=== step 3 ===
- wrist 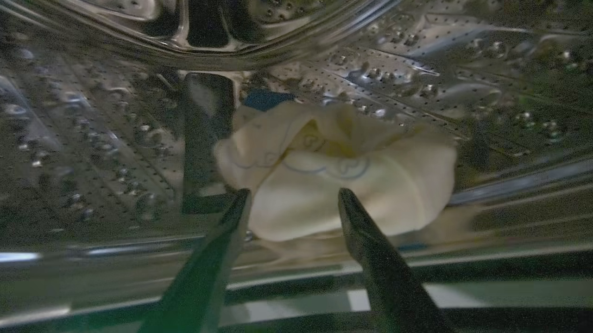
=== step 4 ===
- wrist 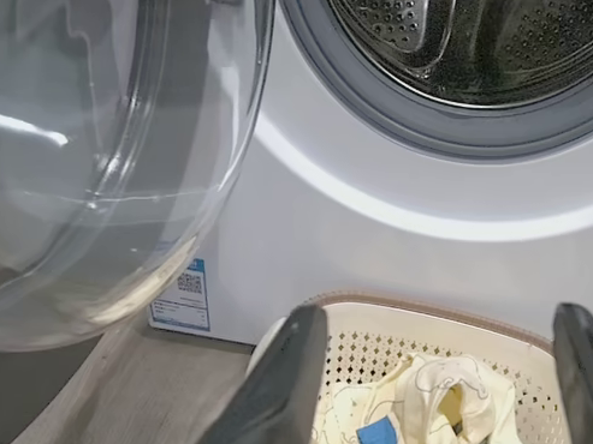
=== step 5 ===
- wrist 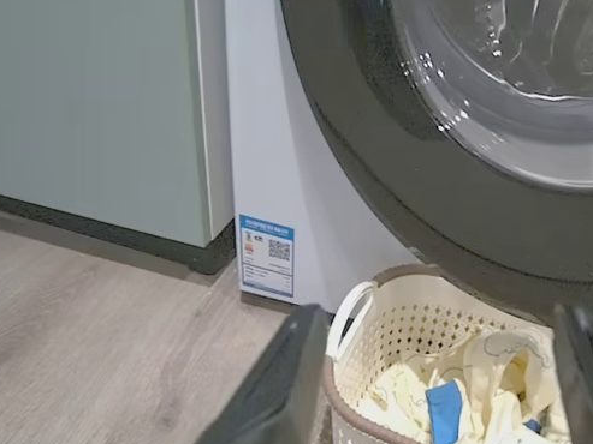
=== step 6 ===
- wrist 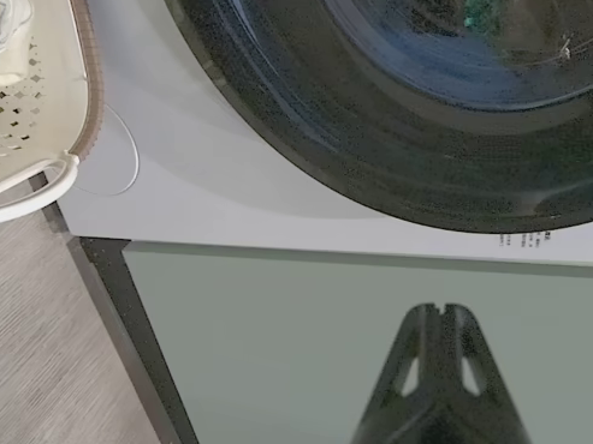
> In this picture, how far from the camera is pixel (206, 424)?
approx. 823 mm
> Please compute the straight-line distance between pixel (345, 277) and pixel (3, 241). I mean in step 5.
approx. 520 mm
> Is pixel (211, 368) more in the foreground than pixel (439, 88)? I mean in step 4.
nope
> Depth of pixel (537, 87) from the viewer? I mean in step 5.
approx. 506 mm
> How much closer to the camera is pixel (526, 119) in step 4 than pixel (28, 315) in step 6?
211 mm
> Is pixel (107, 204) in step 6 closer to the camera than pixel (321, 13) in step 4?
nope
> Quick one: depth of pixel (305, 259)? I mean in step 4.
approx. 612 mm
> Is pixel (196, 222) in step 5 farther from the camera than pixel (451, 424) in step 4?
yep
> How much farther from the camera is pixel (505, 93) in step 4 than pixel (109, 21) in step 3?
205 mm
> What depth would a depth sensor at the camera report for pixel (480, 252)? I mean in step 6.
approx. 524 mm
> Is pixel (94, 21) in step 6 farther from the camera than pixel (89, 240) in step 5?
nope
